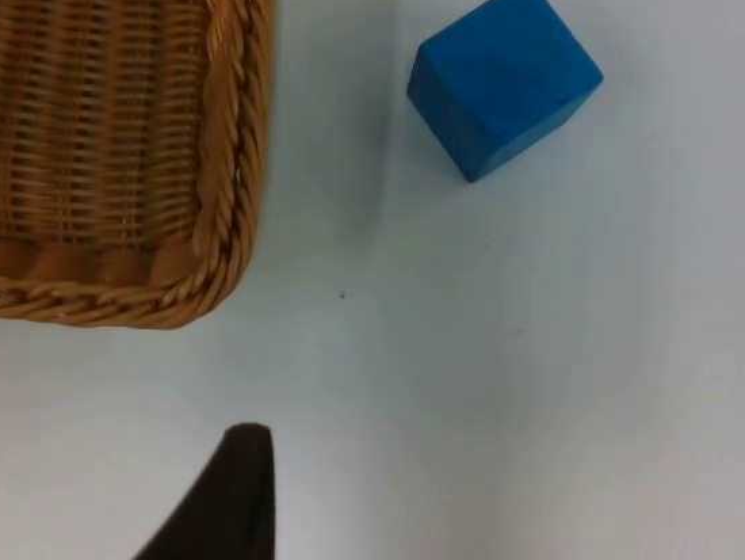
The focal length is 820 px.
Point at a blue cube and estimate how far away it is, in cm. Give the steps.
Location: (503, 76)
Edge pixels: (429, 126), (571, 31)
Span in pixels = √((571 - 429)² + (126 - 31)²) = 171 px
Physical span ≈ 6.7 cm
Distance = focal length · physical span / span in pixels = 820 · 6.7 / 171 = 32.1 cm
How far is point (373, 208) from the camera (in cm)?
35.0
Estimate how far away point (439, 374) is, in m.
0.339
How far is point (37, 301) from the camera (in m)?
0.284
